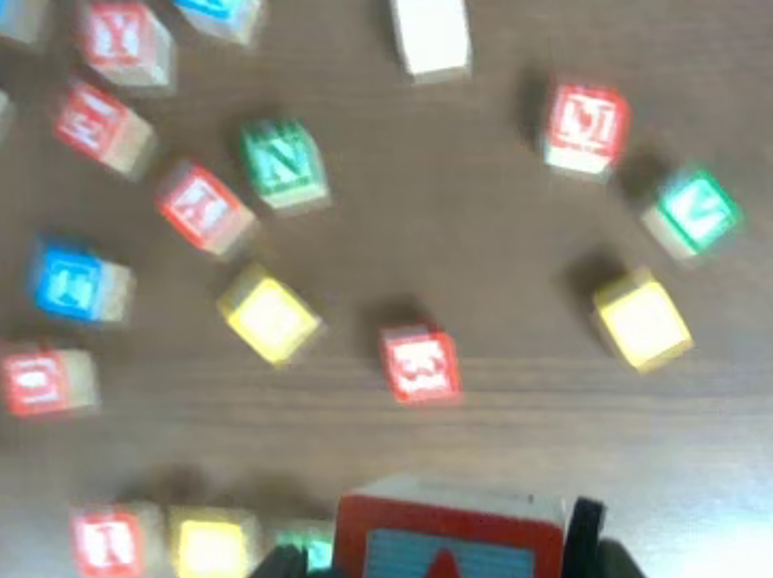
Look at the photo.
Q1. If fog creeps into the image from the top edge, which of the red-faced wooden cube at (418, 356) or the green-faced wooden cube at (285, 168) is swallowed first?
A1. The green-faced wooden cube.

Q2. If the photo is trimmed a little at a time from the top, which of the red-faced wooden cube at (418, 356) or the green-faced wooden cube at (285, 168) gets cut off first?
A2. The green-faced wooden cube.

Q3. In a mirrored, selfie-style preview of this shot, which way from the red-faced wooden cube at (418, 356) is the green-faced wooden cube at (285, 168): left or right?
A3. Right.

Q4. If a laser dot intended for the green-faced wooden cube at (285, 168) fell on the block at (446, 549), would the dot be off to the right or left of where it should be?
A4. Right.

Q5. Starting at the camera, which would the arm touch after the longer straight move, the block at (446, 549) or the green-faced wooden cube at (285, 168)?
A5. The green-faced wooden cube.

